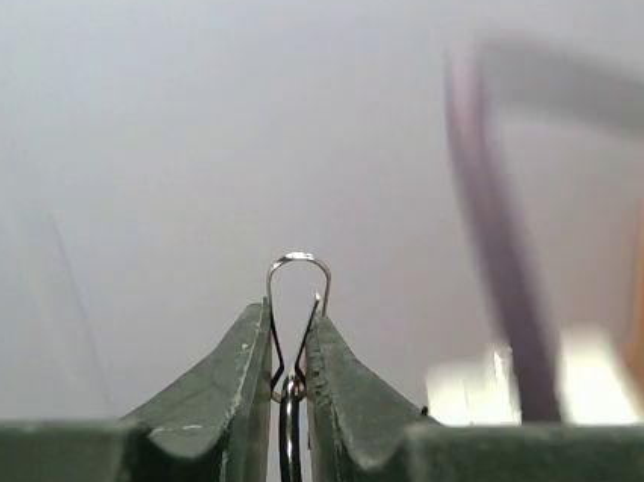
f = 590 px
Input: Kindly provide the distance between the spot at 2,290 and the spot at 37,98.
[1] 9.9 cm [2] 19.7 cm [3] 77.4 cm [4] 39.0 cm
Output: 2
Input: need distance the spot at 319,360 to the spot at 141,9
[1] 83.9 cm [2] 59.1 cm [3] 29.3 cm [4] 41.6 cm
Output: 2
Input: What's the z-distance of the spot at 182,473 from the camera?
[1] 6.4 cm [2] 4.3 cm
Output: 2
Input: How far does the camera sit from the spot at 548,479?
[1] 14.5 cm [2] 3.2 cm [3] 6.8 cm [4] 30.7 cm
Output: 2
Input: What's the range from the camera to the spot at 2,290?
[1] 36.0 cm [2] 58.1 cm [3] 93.9 cm [4] 22.3 cm
Output: 2
Input: How far would I have to move to get from the spot at 548,479 to the spot at 182,473 in a straight line?
[1] 5.5 cm [2] 2.5 cm [3] 11.8 cm [4] 1.2 cm
Output: 2
